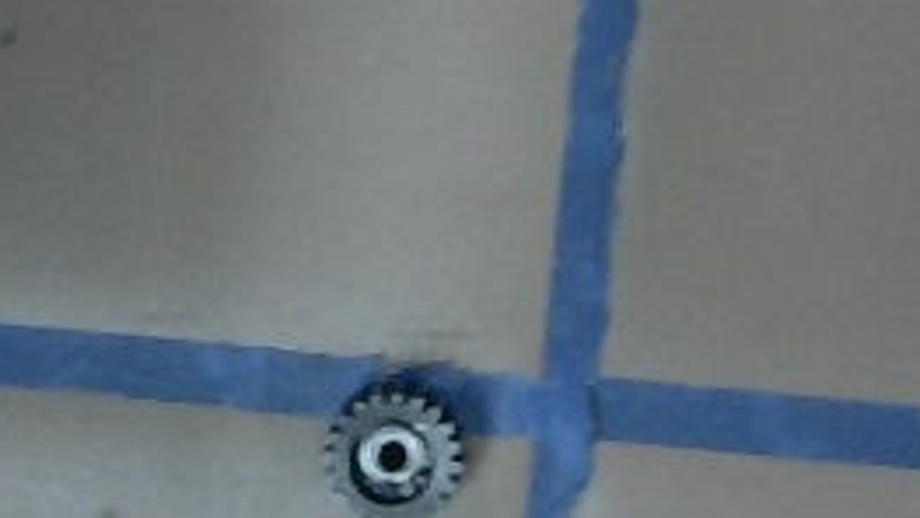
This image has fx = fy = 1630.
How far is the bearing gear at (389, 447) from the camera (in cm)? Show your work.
Real span: about 2.1 cm
Edges: (347, 405), (443, 501)
Apparent span = sqrt((443 - 347)^2 + (501 - 405)^2) = 136 px
Distance from the camera = focal length * real span / apparent span = 1630 * 2.1 / 136 = 25.2 cm
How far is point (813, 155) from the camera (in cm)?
25.1
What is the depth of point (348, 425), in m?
0.255
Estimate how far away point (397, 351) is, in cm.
25.4
